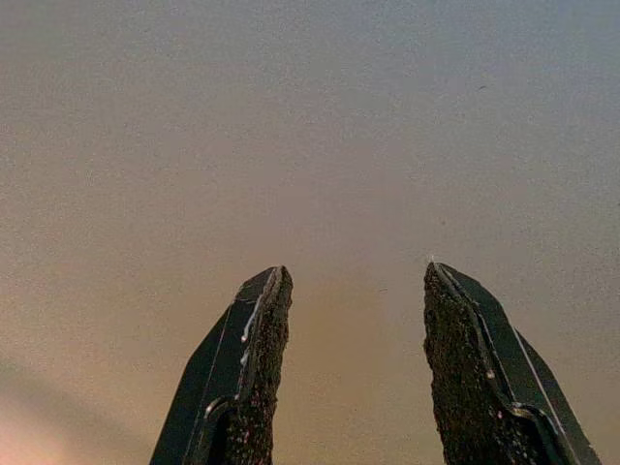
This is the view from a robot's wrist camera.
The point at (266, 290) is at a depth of 9 cm.
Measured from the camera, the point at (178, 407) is 7 cm away.
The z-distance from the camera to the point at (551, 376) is 7 cm.
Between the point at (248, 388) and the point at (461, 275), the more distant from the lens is the point at (461, 275).
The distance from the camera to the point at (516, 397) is 7 cm.
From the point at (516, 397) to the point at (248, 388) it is 5 cm.
